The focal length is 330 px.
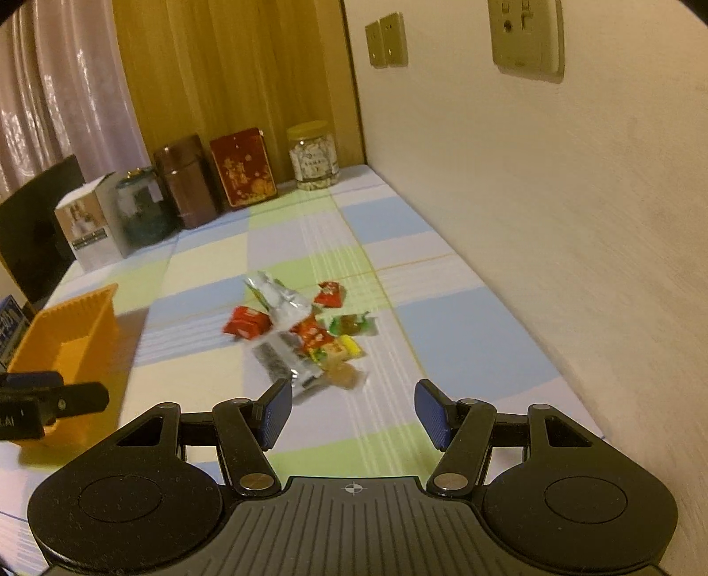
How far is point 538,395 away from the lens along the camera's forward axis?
0.847 ft

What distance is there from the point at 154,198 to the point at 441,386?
0.675 m

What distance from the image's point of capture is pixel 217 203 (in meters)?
0.668

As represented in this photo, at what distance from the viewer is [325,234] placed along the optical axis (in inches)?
20.91

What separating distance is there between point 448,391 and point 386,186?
0.485m

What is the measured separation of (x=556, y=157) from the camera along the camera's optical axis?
204 millimetres

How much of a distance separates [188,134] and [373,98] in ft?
1.373

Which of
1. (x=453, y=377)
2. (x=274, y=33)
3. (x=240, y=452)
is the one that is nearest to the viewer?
(x=240, y=452)

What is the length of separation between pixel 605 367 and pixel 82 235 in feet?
2.974

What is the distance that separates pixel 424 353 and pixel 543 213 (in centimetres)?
17.6

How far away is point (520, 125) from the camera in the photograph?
230 millimetres

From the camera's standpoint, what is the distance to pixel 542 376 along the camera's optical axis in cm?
27.2

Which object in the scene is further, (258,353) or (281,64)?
(281,64)

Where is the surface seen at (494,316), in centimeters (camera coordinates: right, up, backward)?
(15.6, -1.1, -33.9)

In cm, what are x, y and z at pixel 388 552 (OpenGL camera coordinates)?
(0.6, -3.7, -4.0)

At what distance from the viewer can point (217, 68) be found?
0.538 m

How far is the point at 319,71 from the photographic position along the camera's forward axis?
60.4 cm

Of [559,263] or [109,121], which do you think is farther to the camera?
[109,121]

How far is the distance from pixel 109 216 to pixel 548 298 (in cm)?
79.4

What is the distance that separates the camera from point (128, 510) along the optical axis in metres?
0.041

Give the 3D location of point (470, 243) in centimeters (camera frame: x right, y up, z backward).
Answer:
(15.2, 8.2, -40.1)

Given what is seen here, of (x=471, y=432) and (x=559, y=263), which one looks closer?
(x=471, y=432)

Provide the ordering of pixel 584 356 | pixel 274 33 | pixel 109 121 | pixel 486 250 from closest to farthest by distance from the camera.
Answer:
pixel 584 356, pixel 486 250, pixel 274 33, pixel 109 121
